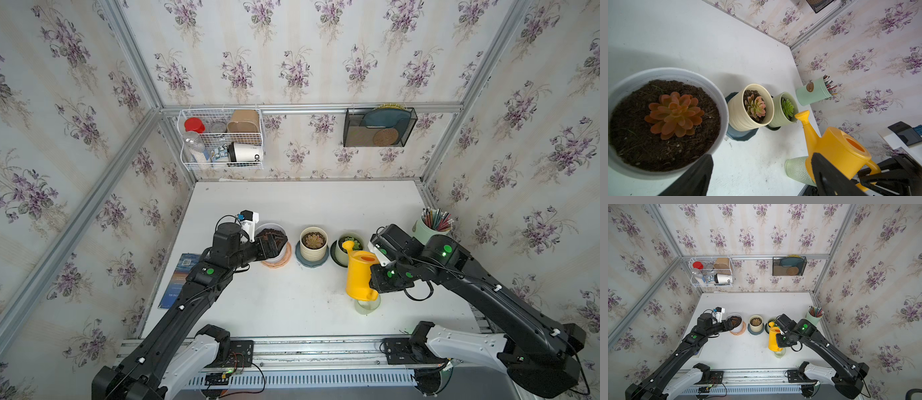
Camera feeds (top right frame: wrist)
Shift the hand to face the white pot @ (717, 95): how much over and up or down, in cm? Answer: left: 8 centimeters, up: 0 centimeters
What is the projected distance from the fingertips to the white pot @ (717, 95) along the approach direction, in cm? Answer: 11 centimeters
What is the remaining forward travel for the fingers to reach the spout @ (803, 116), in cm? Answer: 18 centimeters
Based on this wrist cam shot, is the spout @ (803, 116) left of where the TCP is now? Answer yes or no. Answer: no
